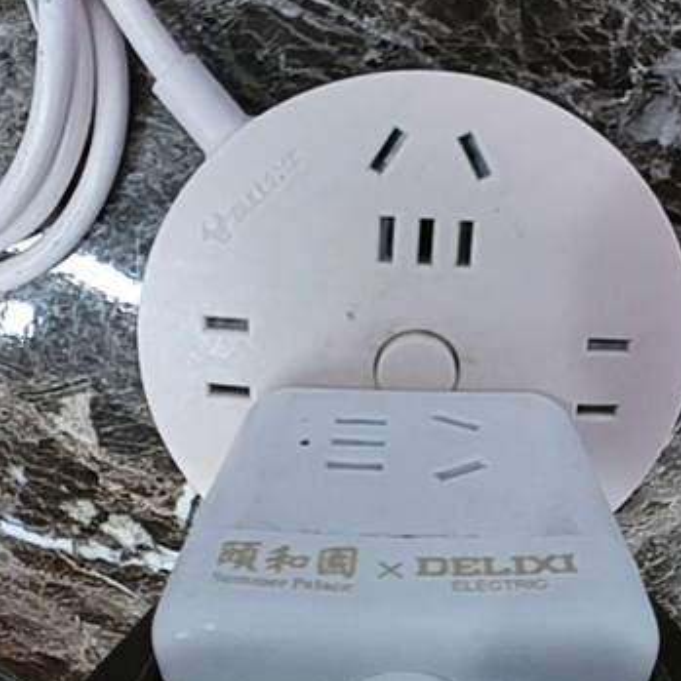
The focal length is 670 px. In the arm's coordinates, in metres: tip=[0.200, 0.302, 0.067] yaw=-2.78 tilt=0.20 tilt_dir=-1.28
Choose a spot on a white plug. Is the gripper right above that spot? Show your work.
White plug: at (406, 566)
Going straight down, the gripper lands at: (402, 437)
Gap right in the picture ≈ 0.000 m
Gap up in the picture ≈ 0.026 m (measured parallel to the ground, though from here the point appears below the landing spot)
Picture right, in the arm's axes = (cos(yaw), sin(yaw)) = (cos(-2.78), sin(-2.78)) = (-0.935, -0.354)
Picture up, in the arm's axes = (-sin(yaw), cos(yaw)) = (0.354, -0.935)
Move = gap right × picture right + gap up × picture up = 0.000 × (-0.935, -0.354) + 0.026 × (0.354, -0.935) = (0.009, -0.024) m
Target = tip + move = (0.200, 0.302) + (0.009, -0.024) = (0.209, 0.278) m
Distance to move = √(0.009² + (-0.024)²) = 0.026 m
Lined up (within 0.02 m)? 0.026 ≥ 0.02, so no
